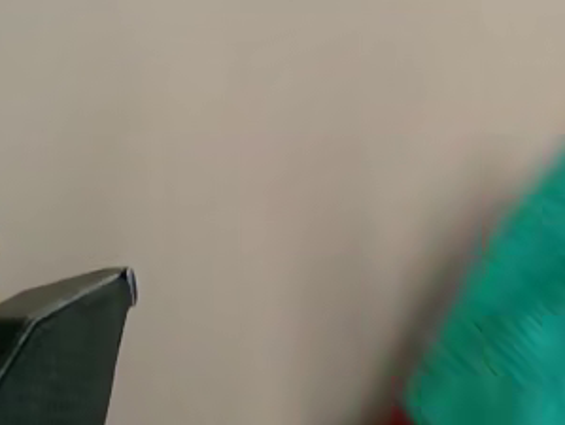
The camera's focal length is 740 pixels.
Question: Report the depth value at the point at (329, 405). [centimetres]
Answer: 15.6

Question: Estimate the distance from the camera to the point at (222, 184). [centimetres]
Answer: 18.4

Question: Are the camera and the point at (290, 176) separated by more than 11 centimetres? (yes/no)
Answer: yes

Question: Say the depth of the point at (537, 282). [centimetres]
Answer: 14.5

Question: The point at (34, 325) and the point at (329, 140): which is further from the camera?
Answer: point at (329, 140)

